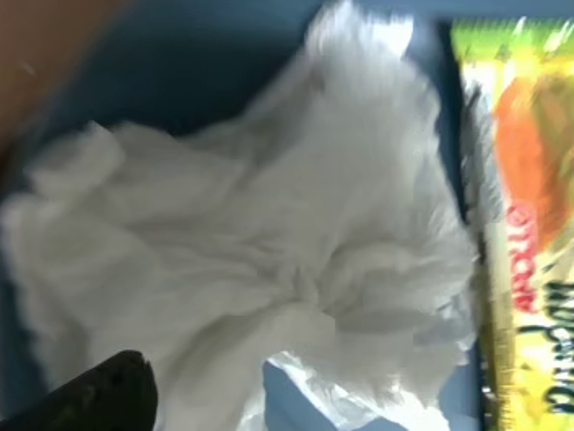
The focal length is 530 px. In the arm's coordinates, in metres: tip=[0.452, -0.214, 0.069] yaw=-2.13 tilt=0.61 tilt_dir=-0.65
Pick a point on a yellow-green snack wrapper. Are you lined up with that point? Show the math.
Yellow-green snack wrapper: at (561, 208)
Spot straight below the gripper: (350, 345)
Offset right in the image ≈ 0.061 m
Offset up in the image ≈ 0.038 m
Image right, in the arm's axes = (cos(yaw), sin(yaw)) = (cos(-2.13), sin(-2.13)) = (-0.531, -0.848)
Image up, in the arm's axes = (-sin(yaw), cos(yaw)) = (0.848, -0.531)
Move = offset right × image right + offset up × image up = 0.061 × (-0.531, -0.848) + 0.038 × (0.848, -0.531) = (0.000, -0.072) m
Target = tip + move = (0.452, -0.214) + (0.000, -0.072) = (0.452, -0.286) m
Distance to move = √(0.000² + (-0.072)²) = 0.072 m
Lined up (within 0.02 m)? 0.072 ≥ 0.02, so no
